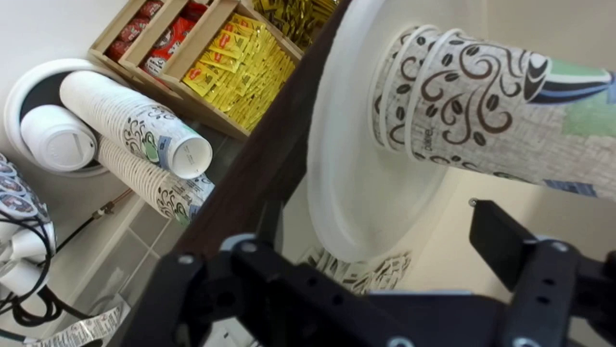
Q: Tell me the distance from the camera to pixel [90, 50]. Answer in inches. Number only.
A: 25.8
Q: Measure pixel [320, 268] to pixel [471, 115], straight line. Answer in inches. Number only.
A: 5.6
Q: Camera-to-pixel [460, 239] range? Answer in inches. Number only.
A: 17.2
Q: Pixel [471, 115] — depth? Answer in inches. Number only.
A: 7.6
